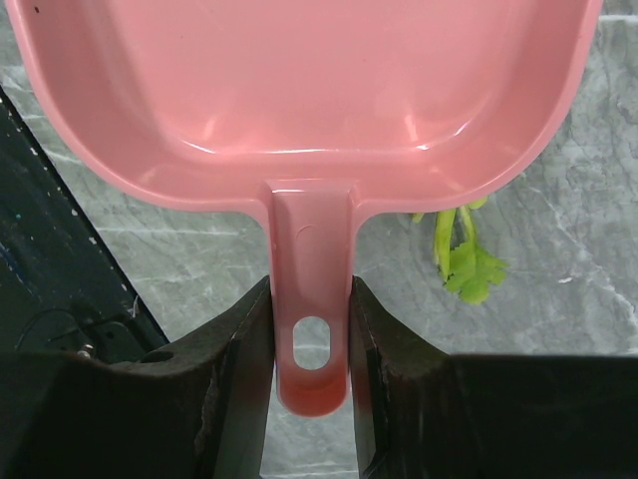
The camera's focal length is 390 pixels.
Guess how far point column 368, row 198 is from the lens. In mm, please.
Approx. 114 mm
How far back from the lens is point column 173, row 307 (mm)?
Approx. 276 mm
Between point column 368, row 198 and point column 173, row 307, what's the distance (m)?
Approx. 0.211 m
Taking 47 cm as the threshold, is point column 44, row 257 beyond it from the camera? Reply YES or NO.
NO
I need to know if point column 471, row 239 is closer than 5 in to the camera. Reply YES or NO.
NO
